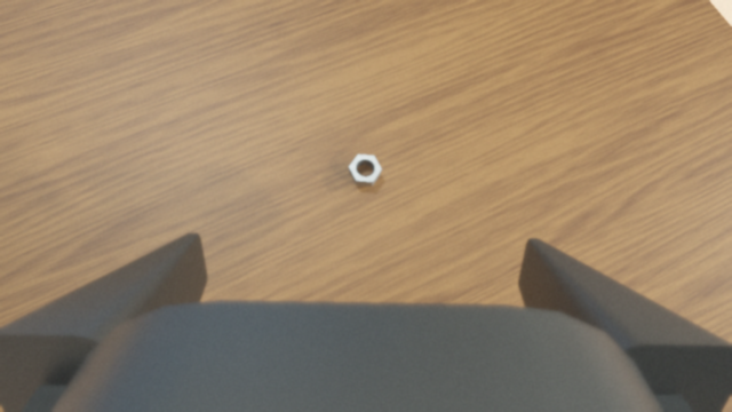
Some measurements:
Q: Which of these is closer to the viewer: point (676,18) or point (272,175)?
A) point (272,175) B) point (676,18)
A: A)
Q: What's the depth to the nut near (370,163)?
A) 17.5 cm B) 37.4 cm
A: A)
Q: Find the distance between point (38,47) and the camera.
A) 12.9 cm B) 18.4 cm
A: B)
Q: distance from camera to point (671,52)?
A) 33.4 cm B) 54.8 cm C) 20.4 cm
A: C)
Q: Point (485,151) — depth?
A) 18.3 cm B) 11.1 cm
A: A)
